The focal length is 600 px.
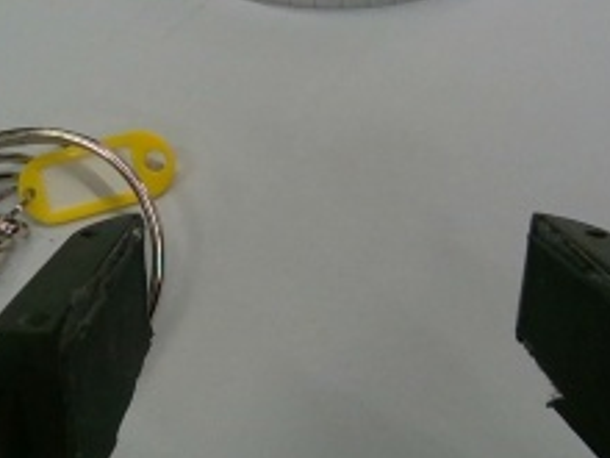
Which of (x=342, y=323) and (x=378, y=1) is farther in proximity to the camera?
(x=378, y=1)

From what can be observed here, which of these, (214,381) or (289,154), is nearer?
(214,381)

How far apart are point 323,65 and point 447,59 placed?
0.045 meters

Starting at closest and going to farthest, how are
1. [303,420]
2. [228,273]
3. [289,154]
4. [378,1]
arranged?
1. [303,420]
2. [228,273]
3. [289,154]
4. [378,1]

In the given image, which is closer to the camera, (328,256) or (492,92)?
(328,256)

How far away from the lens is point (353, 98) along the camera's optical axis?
20.8 centimetres

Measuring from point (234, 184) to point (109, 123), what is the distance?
5.2cm

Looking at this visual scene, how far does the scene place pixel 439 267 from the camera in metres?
0.174

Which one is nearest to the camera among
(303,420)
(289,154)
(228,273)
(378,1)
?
(303,420)

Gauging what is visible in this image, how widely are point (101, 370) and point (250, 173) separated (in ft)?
0.398

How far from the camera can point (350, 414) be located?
0.153 m

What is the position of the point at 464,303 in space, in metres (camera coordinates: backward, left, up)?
(-0.168, -0.044, -0.021)

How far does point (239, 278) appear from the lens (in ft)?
0.569

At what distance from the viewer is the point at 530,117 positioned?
0.662ft

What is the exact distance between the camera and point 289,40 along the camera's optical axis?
0.734 ft

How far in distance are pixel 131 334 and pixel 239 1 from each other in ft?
0.595

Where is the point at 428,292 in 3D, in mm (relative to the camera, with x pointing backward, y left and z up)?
(-170, -34, -18)

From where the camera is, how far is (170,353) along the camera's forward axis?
0.531ft

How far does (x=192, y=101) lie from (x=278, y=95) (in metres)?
0.030

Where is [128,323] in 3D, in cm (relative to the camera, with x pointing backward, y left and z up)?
(-8.7, 2.6, -1.4)

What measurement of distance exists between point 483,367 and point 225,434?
0.225 feet

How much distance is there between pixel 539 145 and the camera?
19.6 cm

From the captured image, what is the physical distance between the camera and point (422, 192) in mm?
188
